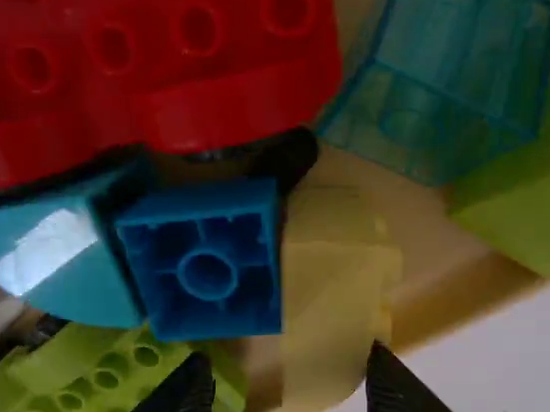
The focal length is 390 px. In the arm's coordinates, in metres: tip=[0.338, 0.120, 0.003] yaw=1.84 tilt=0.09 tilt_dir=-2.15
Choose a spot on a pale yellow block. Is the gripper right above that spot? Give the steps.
Pale yellow block: pixel (329, 294)
Going straight down, the gripper lands at: (290, 368)
Error right in the image: about 0.009 m
Error up in the image: about 0.025 m
Image right, in the arm's axes = (cos(yaw), sin(yaw)) = (cos(1.84), sin(1.84)) = (-0.266, 0.964)
Image up, in the arm's axes = (-sin(yaw), cos(yaw)) = (-0.964, -0.266)
Move = error right * image right + error up * image up = 0.009 * (-0.266, 0.964) + 0.025 * (-0.964, -0.266) = (-0.026, 0.002) m
New position = tip + move = (0.338, 0.120) + (-0.026, 0.002) = (0.312, 0.122) m
Length of the move = sqrt((-0.026)^2 + 0.002^2) = 0.026 m
Lined up (within 0.02 m)? 0.026 >= 0.02, so no
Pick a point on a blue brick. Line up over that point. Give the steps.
Blue brick: pixel (202, 262)
Going straight down, the gripper lands at: (290, 368)
Error right in the image: about -0.019 m
Error up in the image: about 0.029 m
Image right, in the arm's axes = (cos(yaw), sin(yaw)) = (cos(1.84), sin(1.84)) = (-0.266, 0.964)
Image up, in the arm's axes = (-sin(yaw), cos(yaw)) = (-0.964, -0.266)
Move = error right * image right + error up * image up = -0.019 * (-0.266, 0.964) + 0.029 * (-0.964, -0.266) = (-0.023, -0.026) m
New position = tip + move = (0.338, 0.120) + (-0.023, -0.026) = (0.315, 0.094) m
Length of the move = sqrt((-0.023)^2 + (-0.026)^2) = 0.035 m
Lined up before moving (within 0.02 m)? 0.035 >= 0.02, so no
